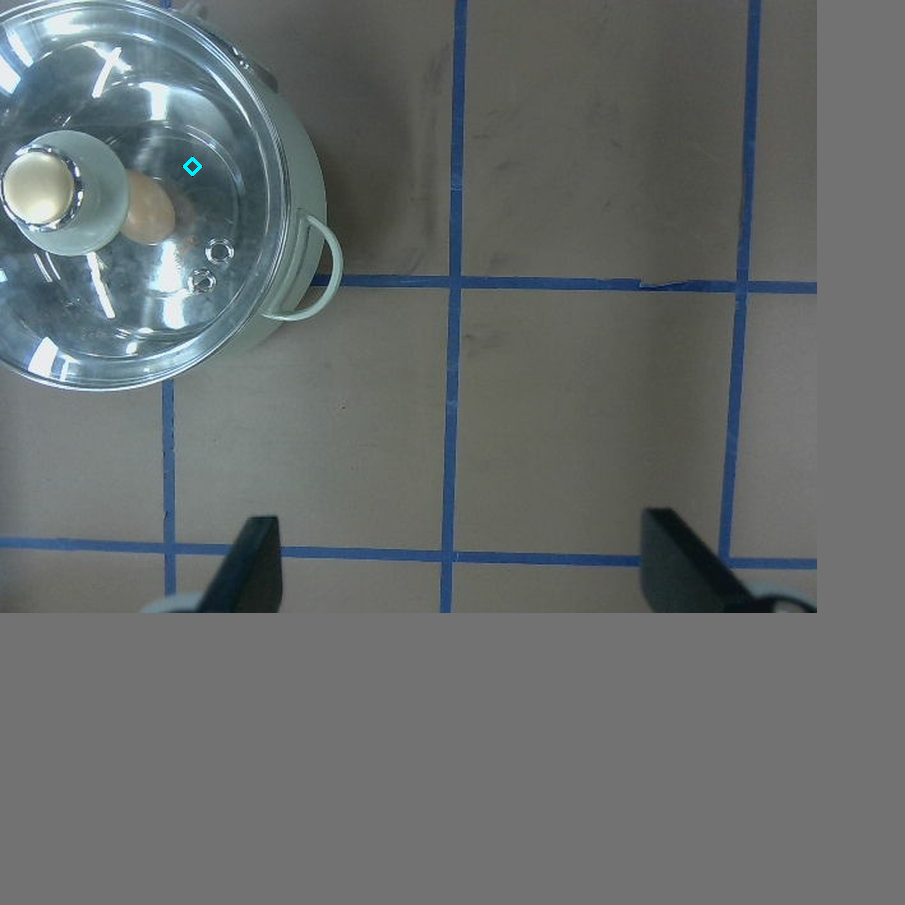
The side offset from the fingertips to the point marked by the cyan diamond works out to 18.0cm to the left.
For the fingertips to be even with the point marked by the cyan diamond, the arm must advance 30.4cm.
